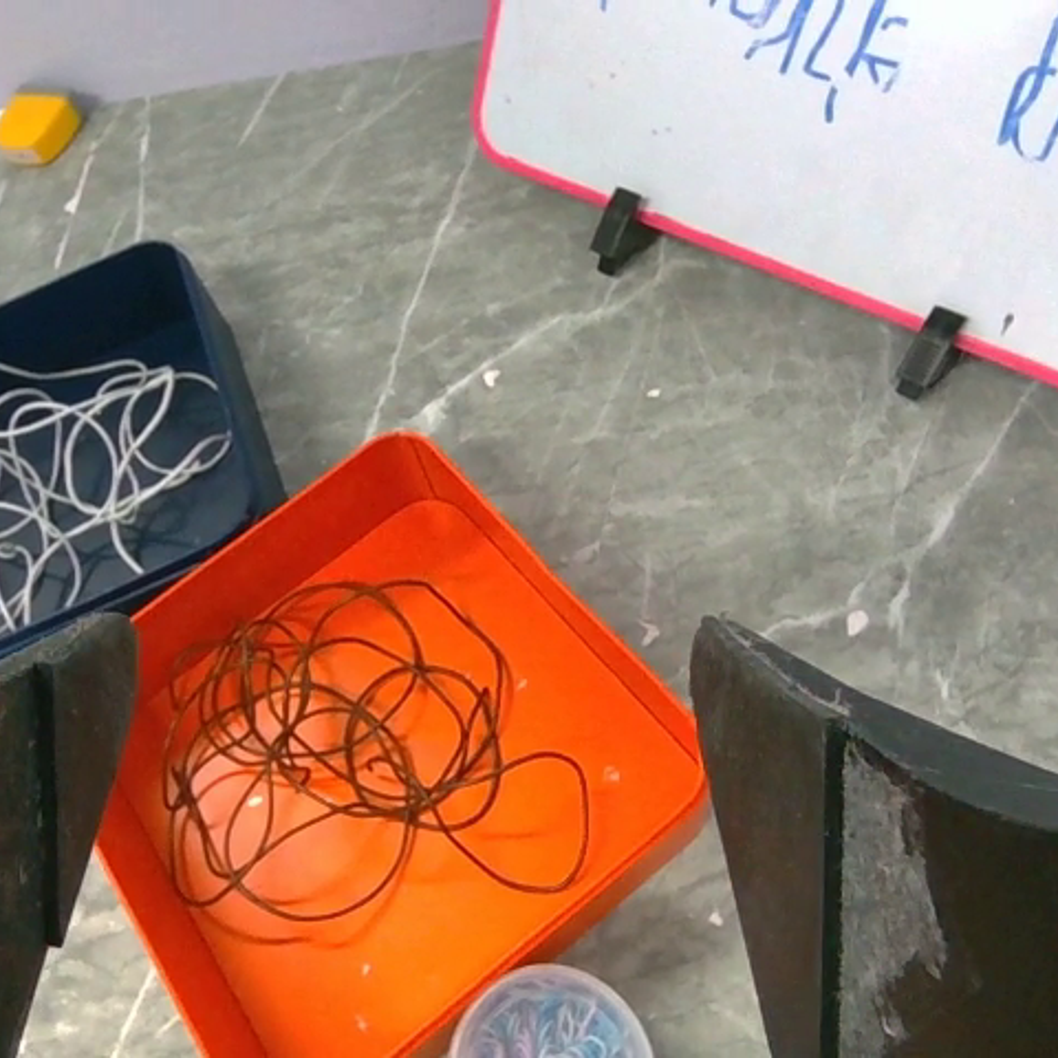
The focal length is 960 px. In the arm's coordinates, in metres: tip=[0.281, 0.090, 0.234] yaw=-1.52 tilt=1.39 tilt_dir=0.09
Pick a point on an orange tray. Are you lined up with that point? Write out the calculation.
Orange tray: at (355, 986)
Where the gripper would land if lowered straight down: (560, 884)
Gap right in the image ≈ -0.075 m
Gap up in the image ≈ -0.032 m
Image right, in the arm's axes = (cos(yaw), sin(yaw)) = (cos(-1.52), sin(-1.52)) = (0.051, -0.999)
Image up, in the arm's axes = (-sin(yaw), cos(yaw)) = (0.999, 0.051)
Move = gap right × image right + gap up × image up = -0.075 × (0.051, -0.999) + (-0.032) × (0.999, 0.051) = (-0.036, 0.073) m
Target = tip + move = (0.281, 0.090) + (-0.036, 0.073) = (0.245, 0.163) m
Distance to move = √((-0.036)² + 0.073²) = 0.081 m
Lined up (within 0.02 m)? 0.081 ≥ 0.02, so no
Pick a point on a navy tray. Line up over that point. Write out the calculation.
Navy tray: at (122, 309)
Where the gripper would land if lowered straight down: (560, 884)
Gap right in the image ≈ -0.208 m
Gap up in the image ≈ 0.281 m
Image right, in the arm's axes = (cos(yaw), sin(yaw)) = (cos(-1.52), sin(-1.52)) = (0.051, -0.999)
Image up, in the arm's axes = (-sin(yaw), cos(yaw)) = (0.999, 0.051)
Move = gap right × image right + gap up × image up = -0.208 × (0.051, -0.999) + 0.281 × (0.999, 0.051) = (0.270, 0.222) m
Target = tip + move = (0.281, 0.090) + (0.270, 0.222) = (0.551, 0.312) m
Distance to move = √(0.270² + 0.222²) = 0.350 m
Lined up to begin with (within 0.02 m)? 0.350 ≥ 0.02, so no
